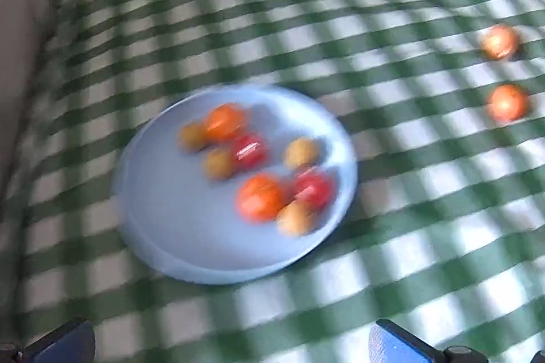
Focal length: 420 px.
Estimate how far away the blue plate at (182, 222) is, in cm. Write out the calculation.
Actual span ≈ 20.1 cm
Edge pixels: (118, 209), (355, 158)
Span in the image = √((355 - 118)² + (209 - 158)²) = 242 px
Depth = focal length × actual span / span in the image = 420 × 20.1 / 242 = 34.9 cm
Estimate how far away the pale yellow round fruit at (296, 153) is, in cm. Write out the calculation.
Actual span ≈ 3.1 cm
Edge pixels: (284, 157), (317, 148)
Span in the image = √((317 - 284)² + (157 - 148)²) = 34 px
Depth = focal length × actual span / span in the image = 420 × 3.1 / 34 = 38.3 cm
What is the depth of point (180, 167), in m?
0.378
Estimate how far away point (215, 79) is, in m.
0.444
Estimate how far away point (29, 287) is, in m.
0.337
